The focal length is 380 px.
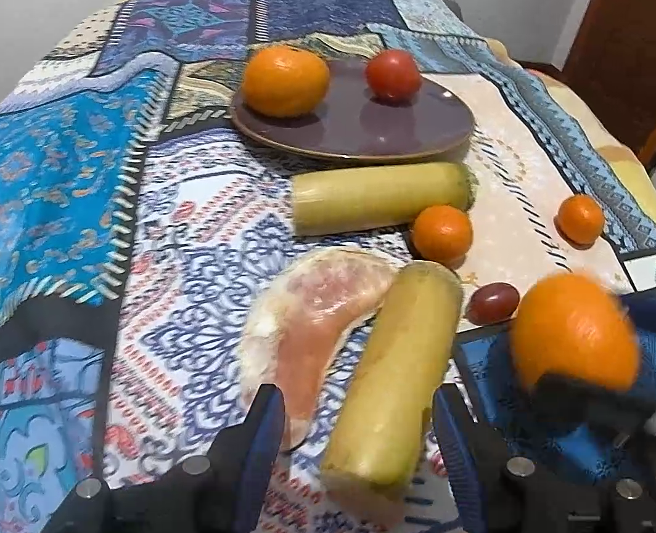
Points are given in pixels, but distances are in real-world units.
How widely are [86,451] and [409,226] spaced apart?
0.696ft

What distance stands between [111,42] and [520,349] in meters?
0.53

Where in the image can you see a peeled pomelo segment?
(311,325)

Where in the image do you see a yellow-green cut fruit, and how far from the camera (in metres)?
[391,381], 0.135 metres

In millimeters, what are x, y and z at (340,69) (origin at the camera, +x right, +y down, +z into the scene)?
(8, -194, 338)

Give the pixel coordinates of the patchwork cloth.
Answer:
[21, 196]

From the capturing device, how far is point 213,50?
380 mm

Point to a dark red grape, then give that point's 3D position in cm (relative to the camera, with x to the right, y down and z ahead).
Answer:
(492, 302), at (8.3, 1.7, 17.9)

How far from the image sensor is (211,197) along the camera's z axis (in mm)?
225

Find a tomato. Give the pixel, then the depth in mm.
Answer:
(392, 76), 292 mm

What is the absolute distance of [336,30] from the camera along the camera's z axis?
420mm

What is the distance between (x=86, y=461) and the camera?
0.395 ft

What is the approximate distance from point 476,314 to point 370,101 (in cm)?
22.0

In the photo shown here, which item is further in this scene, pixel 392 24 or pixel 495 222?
pixel 392 24

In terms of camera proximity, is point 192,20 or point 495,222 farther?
point 192,20

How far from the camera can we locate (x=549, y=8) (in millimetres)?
1451

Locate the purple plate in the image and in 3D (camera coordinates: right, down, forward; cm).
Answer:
[422, 128], at (7.3, -11.2, 28.5)

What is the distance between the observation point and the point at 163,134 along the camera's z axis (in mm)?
273

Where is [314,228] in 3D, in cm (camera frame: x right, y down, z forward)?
(-0.7, -2.1, 20.9)

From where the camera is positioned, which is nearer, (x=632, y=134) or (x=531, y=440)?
(x=531, y=440)

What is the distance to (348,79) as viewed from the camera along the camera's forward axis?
0.33 meters

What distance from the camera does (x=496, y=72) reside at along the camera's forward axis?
38.0 centimetres

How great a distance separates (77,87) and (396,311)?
1.313ft
